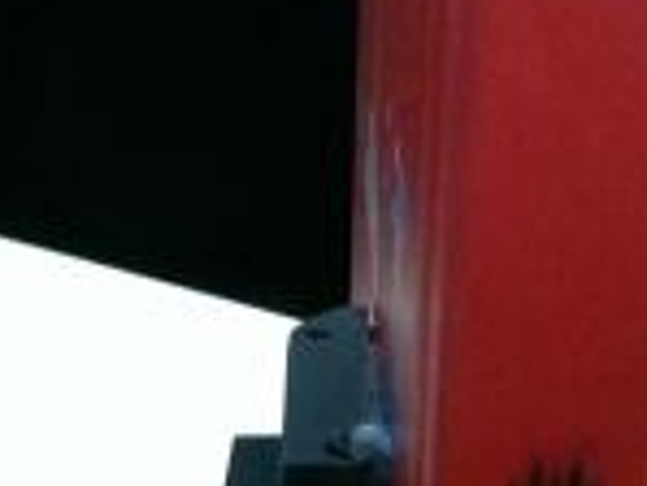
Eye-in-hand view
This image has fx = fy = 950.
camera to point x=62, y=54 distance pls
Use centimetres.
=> From the viewpoint of this photo, point x=62, y=54 is 153.5 centimetres away.
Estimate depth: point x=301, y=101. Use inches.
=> Seen from the camera, point x=301, y=101 lies at a depth of 55.7 inches.
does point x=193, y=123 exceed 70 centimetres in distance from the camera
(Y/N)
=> Y
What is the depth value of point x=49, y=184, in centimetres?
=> In camera coordinates, point x=49, y=184 has a depth of 161.9 centimetres.
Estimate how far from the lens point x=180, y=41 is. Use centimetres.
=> In this image, the depth of point x=180, y=41 is roughly 146.2 centimetres.
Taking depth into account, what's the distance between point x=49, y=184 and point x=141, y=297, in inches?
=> Taking depth into account, point x=49, y=184 and point x=141, y=297 are 41.8 inches apart.
